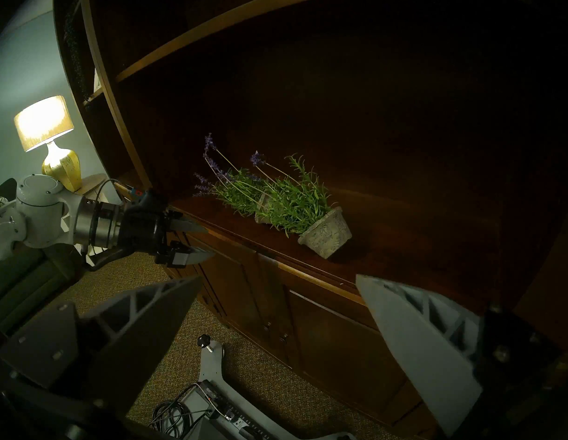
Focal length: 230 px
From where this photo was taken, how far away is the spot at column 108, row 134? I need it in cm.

97.1

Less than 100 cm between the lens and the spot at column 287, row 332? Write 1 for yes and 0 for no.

1

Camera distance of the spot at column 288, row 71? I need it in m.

0.519

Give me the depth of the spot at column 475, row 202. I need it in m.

0.431

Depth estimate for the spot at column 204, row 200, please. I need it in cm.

69.5

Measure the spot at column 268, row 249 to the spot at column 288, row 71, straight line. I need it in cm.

42.9

